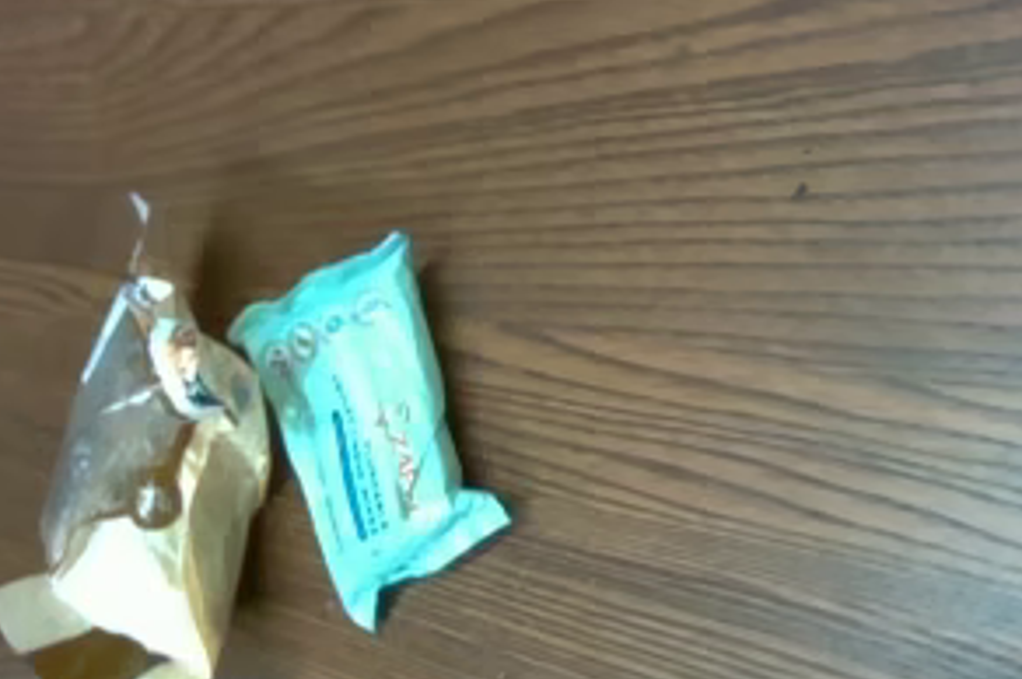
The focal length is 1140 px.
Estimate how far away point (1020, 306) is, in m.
0.329
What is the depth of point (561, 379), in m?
0.403
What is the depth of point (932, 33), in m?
0.346
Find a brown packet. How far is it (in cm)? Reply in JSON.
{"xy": [117, 621], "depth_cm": 41.9}
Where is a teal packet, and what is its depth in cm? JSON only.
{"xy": [334, 341], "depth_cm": 41.2}
